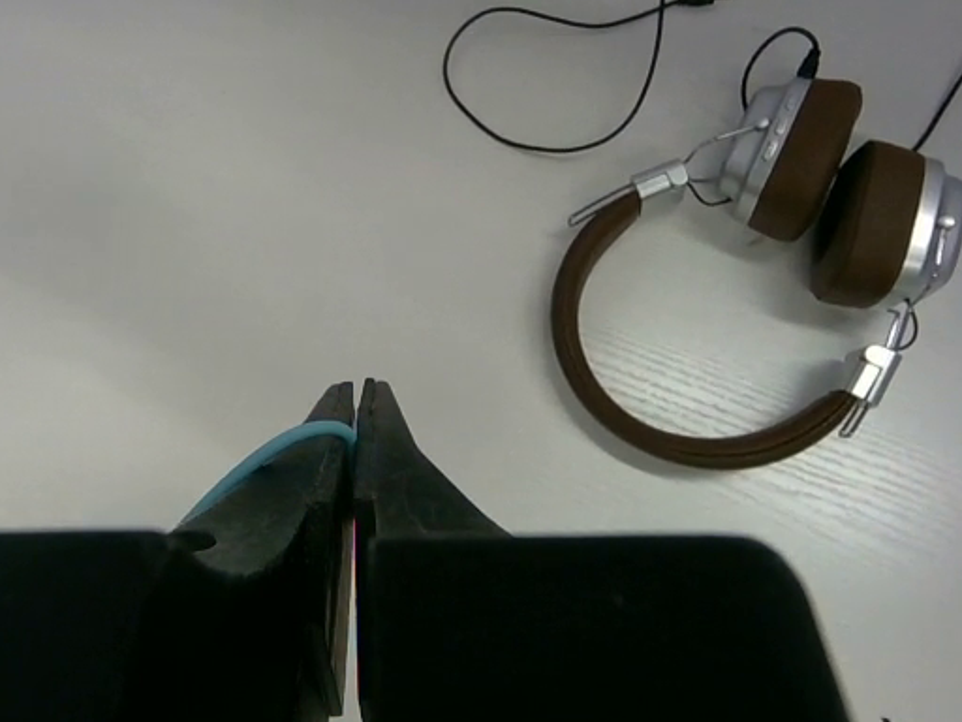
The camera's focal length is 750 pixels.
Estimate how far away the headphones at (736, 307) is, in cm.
32.6
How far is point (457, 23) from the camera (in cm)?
46.3
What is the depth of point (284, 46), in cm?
48.3
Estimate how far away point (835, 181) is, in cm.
34.6
